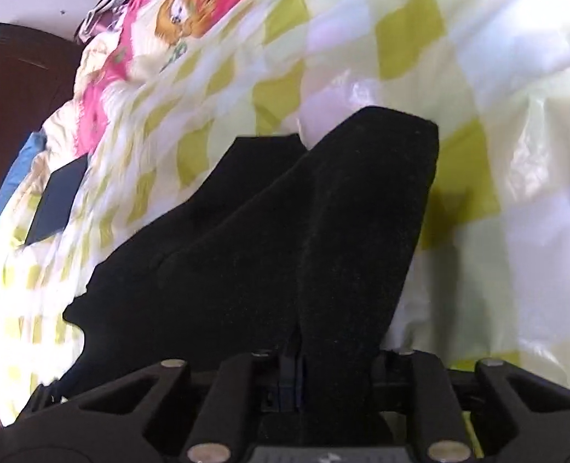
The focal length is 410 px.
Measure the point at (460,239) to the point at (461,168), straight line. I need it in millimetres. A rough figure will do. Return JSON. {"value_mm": 34}
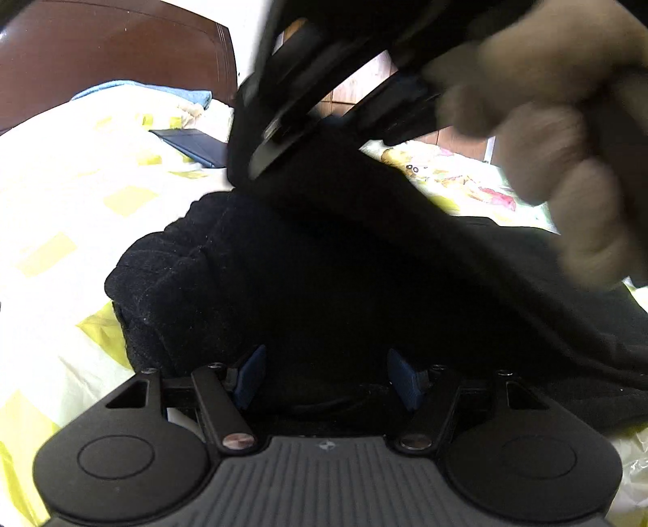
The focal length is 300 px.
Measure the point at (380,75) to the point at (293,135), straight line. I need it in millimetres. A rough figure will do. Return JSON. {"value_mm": 2261}
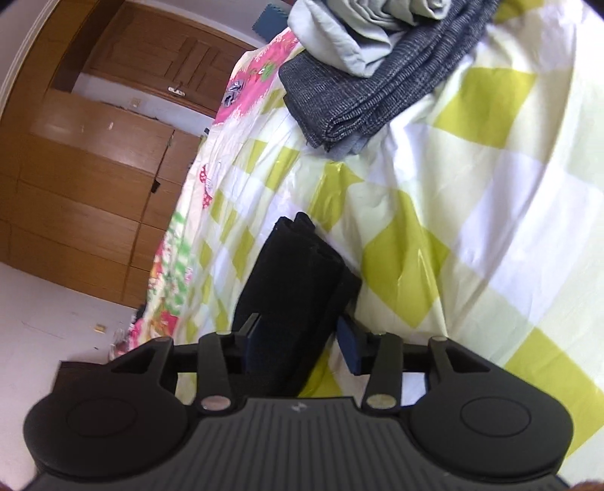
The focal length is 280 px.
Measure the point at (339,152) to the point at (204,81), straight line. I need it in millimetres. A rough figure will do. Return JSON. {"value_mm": 2811}
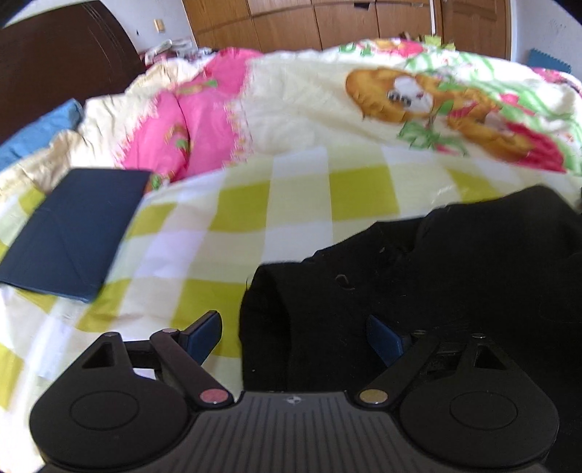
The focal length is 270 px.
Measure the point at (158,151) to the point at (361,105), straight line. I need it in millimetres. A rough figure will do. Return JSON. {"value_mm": 325}
